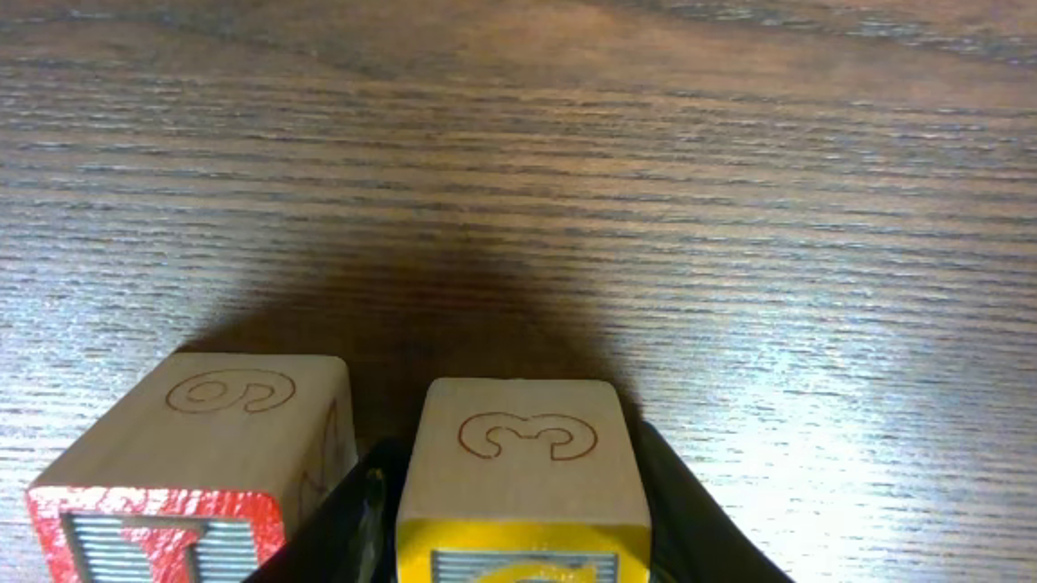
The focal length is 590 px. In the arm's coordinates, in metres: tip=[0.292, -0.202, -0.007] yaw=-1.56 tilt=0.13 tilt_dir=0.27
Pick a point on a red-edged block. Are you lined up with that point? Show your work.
Red-edged block: at (220, 420)
Where the gripper would land: (494, 450)
Error right in the picture ≈ -0.036 m
Error up in the picture ≈ 0.016 m
Picture right, in the arm's axes = (cos(yaw), sin(yaw)) = (cos(-1.56), sin(-1.56)) = (0.011, -1.000)
Picture up, in the arm's axes = (-sin(yaw), cos(yaw)) = (1.000, 0.011)
Move = error right × picture right + error up × picture up = -0.036 × (0.011, -1.000) + 0.016 × (1.000, 0.011) = (0.016, 0.036) m
Target = tip + move = (0.292, -0.202) + (0.016, 0.036) = (0.308, -0.166) m
Length of the move = √(0.016² + 0.036²) = 0.039 m
Lined up (within 0.02 m)? 0.039 ≥ 0.02, so no
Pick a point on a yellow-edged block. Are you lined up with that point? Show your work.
Yellow-edged block: at (508, 448)
Where the gripper would land: (494, 450)
Error right in the picture ≈ 0.002 m
Error up in the picture ≈ 0.013 m
Picture right, in the arm's axes = (cos(yaw), sin(yaw)) = (cos(-1.56), sin(-1.56)) = (0.011, -1.000)
Picture up, in the arm's axes = (-sin(yaw), cos(yaw)) = (1.000, 0.011)
Move = error right × picture right + error up × picture up = 0.002 × (0.011, -1.000) + 0.013 × (1.000, 0.011) = (0.013, -0.002) m
Target = tip + move = (0.292, -0.202) + (0.013, -0.002) = (0.305, -0.204) m
Length of the move = √(0.013² + (-0.002)²) = 0.013 m
Lined up (within 0.02 m)? 0.013 < 0.02, so yes
